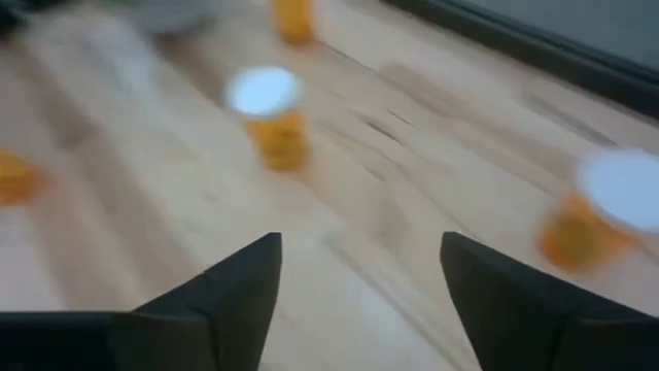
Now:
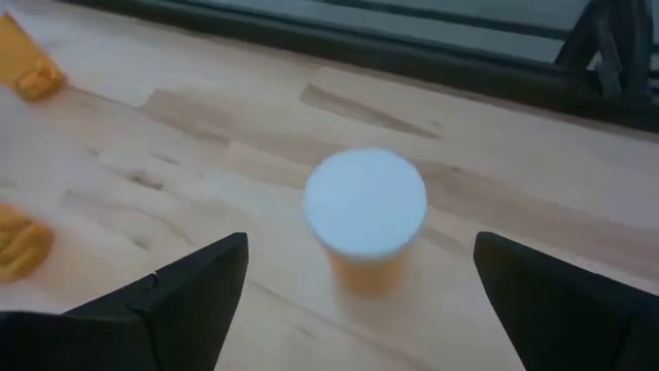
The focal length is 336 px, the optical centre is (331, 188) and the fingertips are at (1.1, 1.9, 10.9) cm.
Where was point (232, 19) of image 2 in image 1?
[470, 18]
